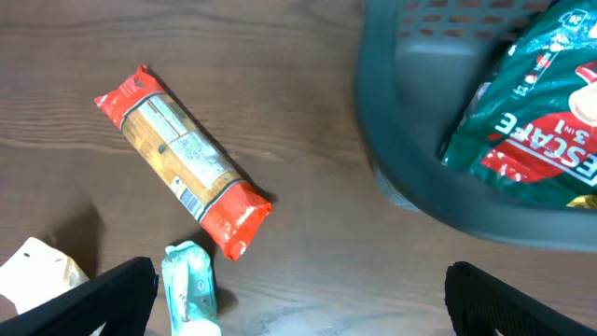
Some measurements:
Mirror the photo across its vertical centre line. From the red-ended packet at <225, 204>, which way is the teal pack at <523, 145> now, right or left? left
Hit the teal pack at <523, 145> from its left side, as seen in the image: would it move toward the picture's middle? no
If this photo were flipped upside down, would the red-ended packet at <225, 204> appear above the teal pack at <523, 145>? yes
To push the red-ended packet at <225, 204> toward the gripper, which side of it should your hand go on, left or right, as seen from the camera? left
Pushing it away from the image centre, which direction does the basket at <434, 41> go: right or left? right
